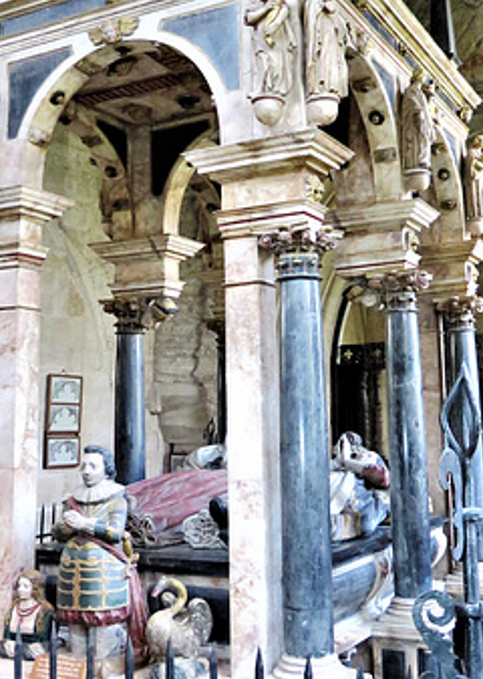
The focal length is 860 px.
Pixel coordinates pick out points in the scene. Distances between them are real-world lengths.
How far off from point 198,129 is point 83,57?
1741mm

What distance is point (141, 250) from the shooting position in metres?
5.76

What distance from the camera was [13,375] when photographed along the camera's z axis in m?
4.03

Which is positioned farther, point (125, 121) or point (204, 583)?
point (125, 121)

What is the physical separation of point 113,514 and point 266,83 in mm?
1883

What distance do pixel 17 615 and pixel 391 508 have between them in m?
1.99

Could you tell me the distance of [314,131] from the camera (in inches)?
133

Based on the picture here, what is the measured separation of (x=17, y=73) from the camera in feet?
13.7

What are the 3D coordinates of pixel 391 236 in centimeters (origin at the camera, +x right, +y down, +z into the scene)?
(81, -56, 462)

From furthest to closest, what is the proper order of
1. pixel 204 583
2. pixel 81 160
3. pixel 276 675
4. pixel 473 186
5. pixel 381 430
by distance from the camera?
pixel 381 430 → pixel 81 160 → pixel 473 186 → pixel 204 583 → pixel 276 675

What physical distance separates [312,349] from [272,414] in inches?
12.6

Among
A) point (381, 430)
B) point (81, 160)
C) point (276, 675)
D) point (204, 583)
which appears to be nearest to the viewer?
point (276, 675)

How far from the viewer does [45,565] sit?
4442 millimetres

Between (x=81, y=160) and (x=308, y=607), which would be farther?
(x=81, y=160)

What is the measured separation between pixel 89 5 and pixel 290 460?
91.7 inches

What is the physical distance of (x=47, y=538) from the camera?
6856 mm

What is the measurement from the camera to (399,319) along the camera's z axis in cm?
476

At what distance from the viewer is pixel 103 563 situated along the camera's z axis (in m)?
3.51

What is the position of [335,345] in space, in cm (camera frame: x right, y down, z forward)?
(104, 6, 958)

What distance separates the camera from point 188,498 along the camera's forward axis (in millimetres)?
4682

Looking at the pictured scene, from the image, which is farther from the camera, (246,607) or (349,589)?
(349,589)

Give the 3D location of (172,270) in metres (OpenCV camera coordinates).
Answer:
(-0.47, -0.47, 5.79)

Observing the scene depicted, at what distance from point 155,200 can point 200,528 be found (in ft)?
8.08
